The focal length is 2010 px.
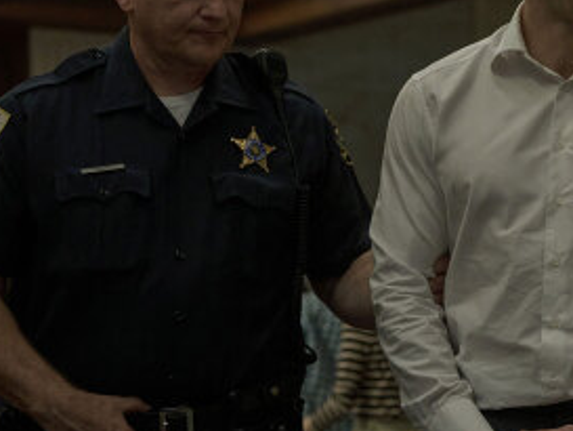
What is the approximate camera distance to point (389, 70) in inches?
474

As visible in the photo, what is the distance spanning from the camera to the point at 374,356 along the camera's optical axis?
5695mm

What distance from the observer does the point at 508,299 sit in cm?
252

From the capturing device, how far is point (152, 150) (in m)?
2.86

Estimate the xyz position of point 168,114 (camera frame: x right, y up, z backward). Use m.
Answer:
(-0.17, 0.14, -2.89)

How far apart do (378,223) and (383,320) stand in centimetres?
15

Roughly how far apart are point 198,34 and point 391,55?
9229 mm

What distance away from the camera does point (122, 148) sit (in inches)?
113

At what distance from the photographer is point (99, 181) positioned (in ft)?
9.27

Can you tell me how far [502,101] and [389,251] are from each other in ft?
0.81

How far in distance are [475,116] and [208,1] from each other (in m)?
0.43

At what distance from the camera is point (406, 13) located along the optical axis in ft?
39.0

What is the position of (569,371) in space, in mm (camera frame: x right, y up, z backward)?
(347, -191, -2454)

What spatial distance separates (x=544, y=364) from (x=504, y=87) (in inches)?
15.5

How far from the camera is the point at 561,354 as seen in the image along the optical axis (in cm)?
246

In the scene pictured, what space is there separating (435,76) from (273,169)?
33cm

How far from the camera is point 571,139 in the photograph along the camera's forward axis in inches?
100

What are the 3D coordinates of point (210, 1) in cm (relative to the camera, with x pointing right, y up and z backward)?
(-10, 30, -280)
